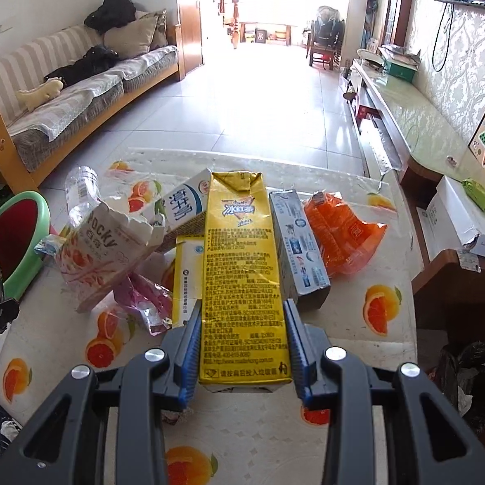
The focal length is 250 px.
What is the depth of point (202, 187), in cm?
28.2
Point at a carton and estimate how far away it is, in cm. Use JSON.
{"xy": [243, 334], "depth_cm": 9.8}
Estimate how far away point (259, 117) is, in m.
1.501
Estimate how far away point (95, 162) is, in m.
1.203
